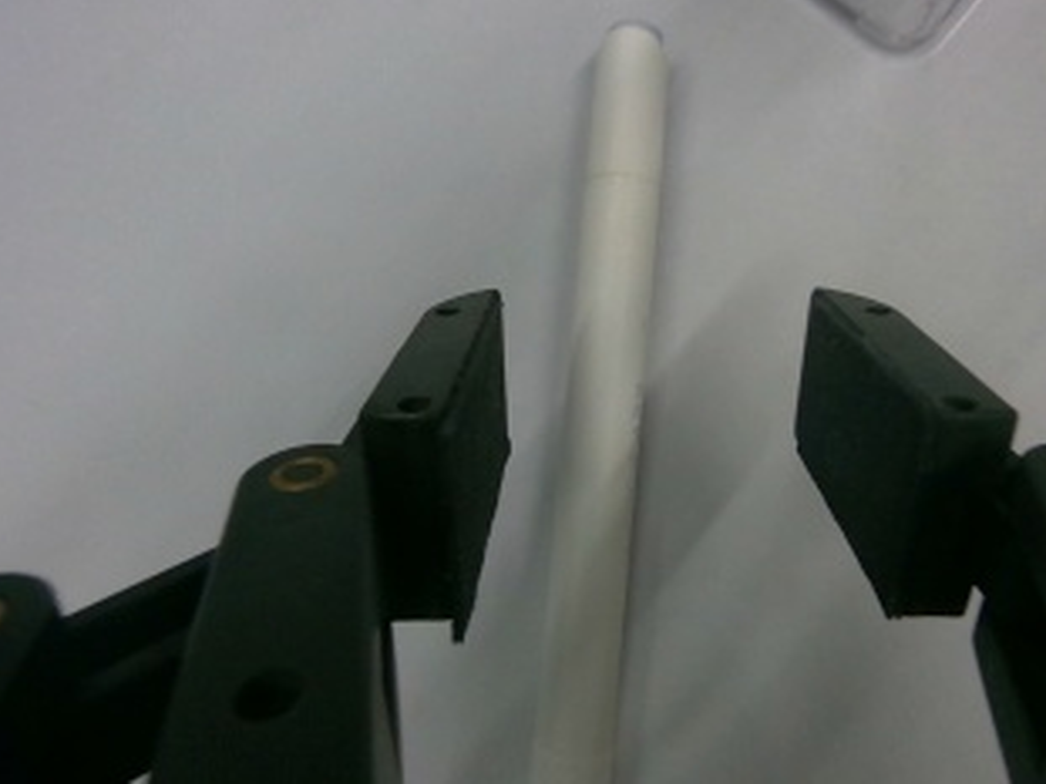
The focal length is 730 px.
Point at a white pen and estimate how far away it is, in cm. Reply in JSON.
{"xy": [617, 395], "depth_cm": 12.4}
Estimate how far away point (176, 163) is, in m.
0.144
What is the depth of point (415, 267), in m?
0.139
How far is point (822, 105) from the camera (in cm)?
13.8
